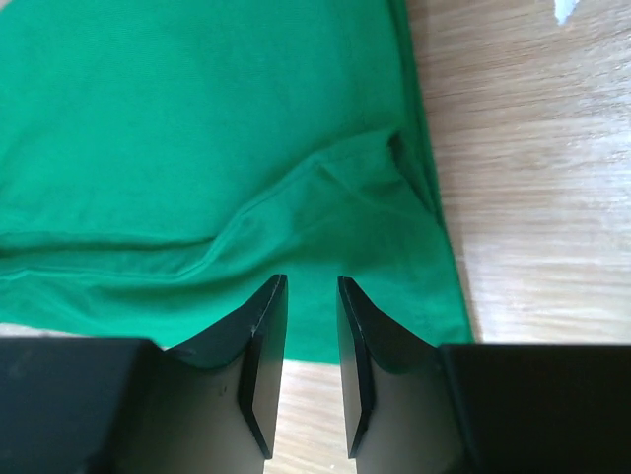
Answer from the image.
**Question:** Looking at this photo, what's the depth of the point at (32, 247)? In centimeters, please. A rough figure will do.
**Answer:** 26 cm

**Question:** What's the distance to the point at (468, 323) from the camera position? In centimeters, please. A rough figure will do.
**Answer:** 16 cm

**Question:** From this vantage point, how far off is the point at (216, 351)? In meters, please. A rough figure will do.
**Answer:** 0.07 m

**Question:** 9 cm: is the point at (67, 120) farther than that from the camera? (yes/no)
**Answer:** yes

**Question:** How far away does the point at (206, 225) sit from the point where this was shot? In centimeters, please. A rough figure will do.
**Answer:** 19 cm

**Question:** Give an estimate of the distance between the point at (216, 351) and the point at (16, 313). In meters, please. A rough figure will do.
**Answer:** 0.34 m

